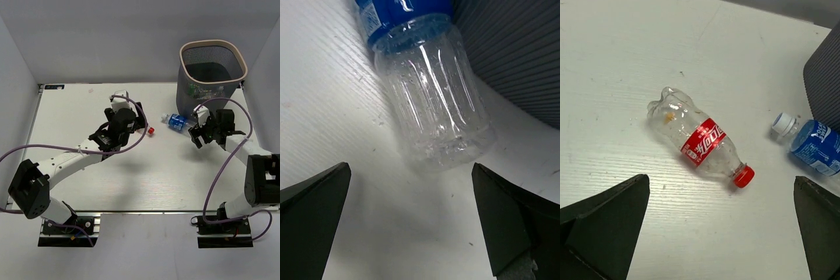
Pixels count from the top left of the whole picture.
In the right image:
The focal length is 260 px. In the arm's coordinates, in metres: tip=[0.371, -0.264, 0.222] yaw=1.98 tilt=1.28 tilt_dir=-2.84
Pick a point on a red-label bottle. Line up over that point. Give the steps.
Red-label bottle: at (696, 141)
Spot straight below the gripper: (671, 219)
Offset right in the image ≈ 0.015 m
Offset up in the image ≈ 0.086 m
Image right, in the arm's axes = (cos(yaw), sin(yaw)) = (cos(1.98), sin(1.98)) = (-0.398, 0.917)
Image up, in the arm's axes = (-sin(yaw), cos(yaw)) = (-0.917, -0.398)
Move = offset right × image right + offset up × image up = 0.015 × (-0.398, 0.917) + 0.086 × (-0.917, -0.398) = (-0.085, -0.020) m
Target = tip + move = (0.371, -0.264) + (-0.085, -0.020) = (0.286, -0.284) m
Length of the move = √((-0.085)² + (-0.020)²) = 0.087 m
Lined up before moving (within 0.02 m)? 0.087 ≥ 0.02, so no
